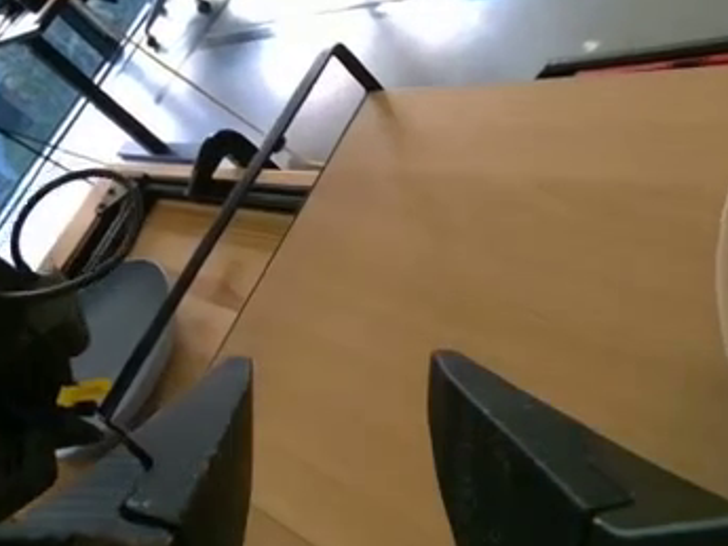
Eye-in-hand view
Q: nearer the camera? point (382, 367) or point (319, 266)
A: point (382, 367)
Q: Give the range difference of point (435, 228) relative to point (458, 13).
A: approx. -193.3 cm
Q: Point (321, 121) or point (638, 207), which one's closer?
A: point (638, 207)
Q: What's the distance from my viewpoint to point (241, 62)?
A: approx. 293.6 cm
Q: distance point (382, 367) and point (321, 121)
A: approx. 209.0 cm
